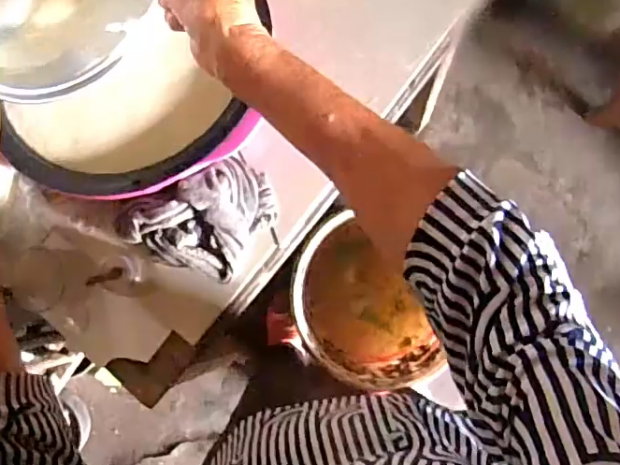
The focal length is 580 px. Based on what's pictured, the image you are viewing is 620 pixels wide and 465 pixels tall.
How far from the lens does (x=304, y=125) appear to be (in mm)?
313

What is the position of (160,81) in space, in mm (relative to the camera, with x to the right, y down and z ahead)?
(-157, -172, 611)

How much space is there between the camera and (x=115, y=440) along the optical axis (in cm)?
124.4

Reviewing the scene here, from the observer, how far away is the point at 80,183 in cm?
60.1

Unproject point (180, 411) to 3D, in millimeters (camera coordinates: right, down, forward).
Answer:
(-293, 414, 1259)

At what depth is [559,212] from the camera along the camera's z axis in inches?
48.37

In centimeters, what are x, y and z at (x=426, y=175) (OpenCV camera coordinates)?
(6.1, -3.0, 29.4)

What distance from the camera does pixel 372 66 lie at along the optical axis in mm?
642

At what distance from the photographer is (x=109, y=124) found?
604 millimetres

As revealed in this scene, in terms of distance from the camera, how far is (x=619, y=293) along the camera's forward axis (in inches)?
48.77

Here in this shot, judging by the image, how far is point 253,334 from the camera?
3.929 ft

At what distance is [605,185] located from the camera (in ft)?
4.114
